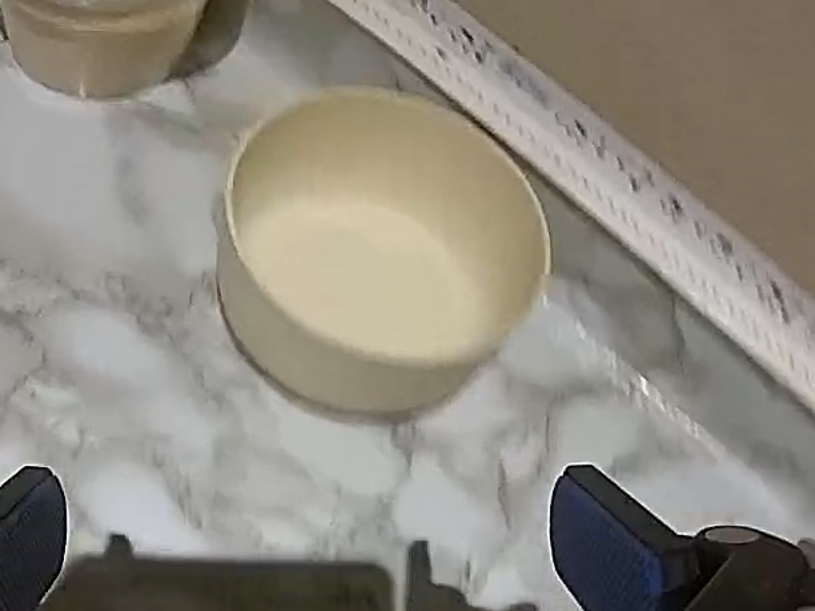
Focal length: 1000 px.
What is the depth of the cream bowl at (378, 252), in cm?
36.4
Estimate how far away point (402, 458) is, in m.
0.340
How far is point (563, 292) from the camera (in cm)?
39.2
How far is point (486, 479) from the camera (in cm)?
34.2
